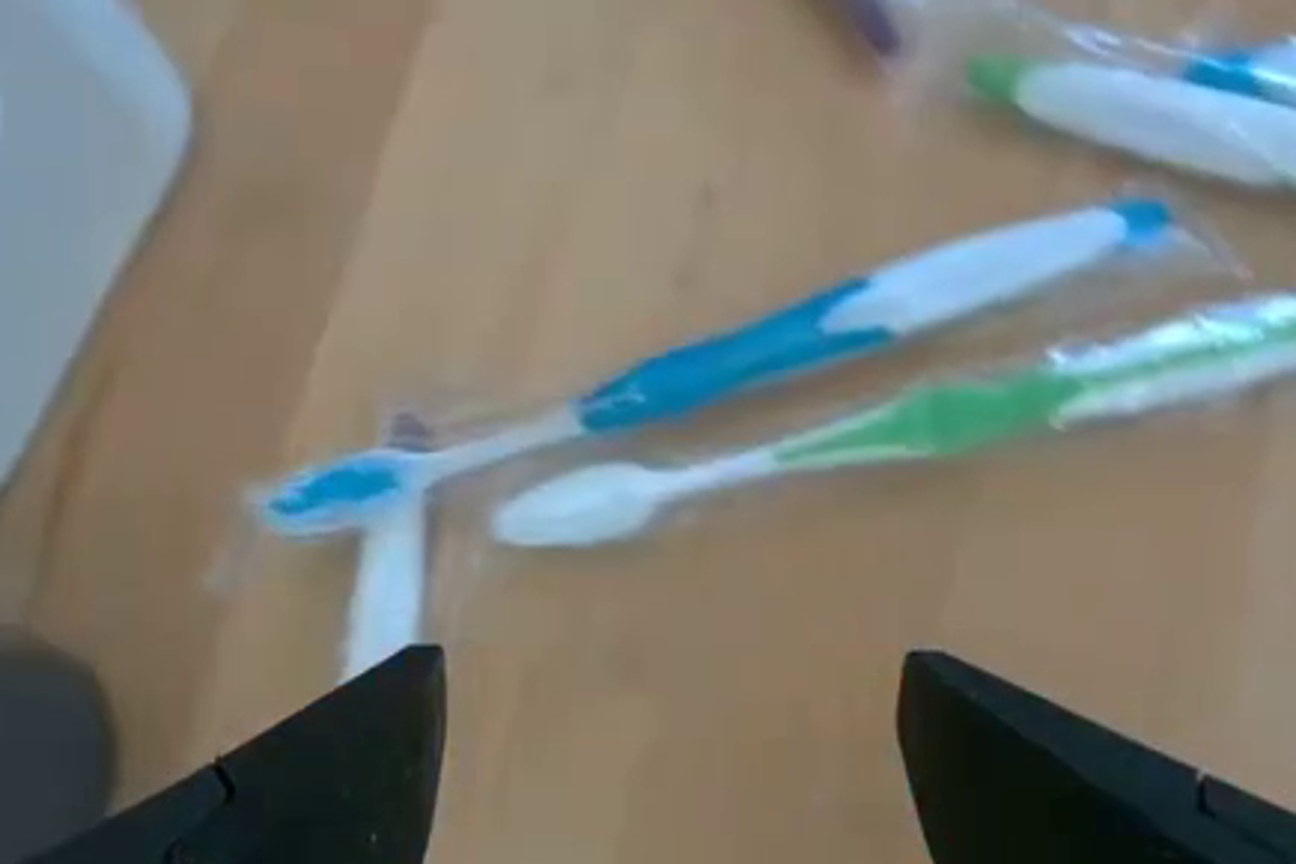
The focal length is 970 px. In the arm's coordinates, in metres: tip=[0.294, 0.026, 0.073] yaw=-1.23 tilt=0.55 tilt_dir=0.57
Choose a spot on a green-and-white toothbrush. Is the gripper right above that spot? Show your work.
Green-and-white toothbrush: at (1223, 135)
Where the gripper would land: (691, 694)
Gap right in the image ~ 0.102 m
Gap up in the image ~ 0.102 m
Image right, in the arm's axes = (cos(yaw), sin(yaw)) = (cos(-1.23), sin(-1.23)) = (0.334, -0.942)
Image up, in the arm's axes = (-sin(yaw), cos(yaw)) = (0.942, 0.334)
Move = gap right * image right + gap up * image up = 0.102 * (0.334, -0.942) + 0.102 * (0.942, 0.334) = (0.130, -0.062) m
Goal = tip + move = (0.294, 0.026) + (0.130, -0.062) = (0.424, -0.036) m
Distance to move = sqrt(0.130**2 + (-0.062)**2) = 0.144 m
Lined up (within 0.02 m)? 0.144 >= 0.02, so no
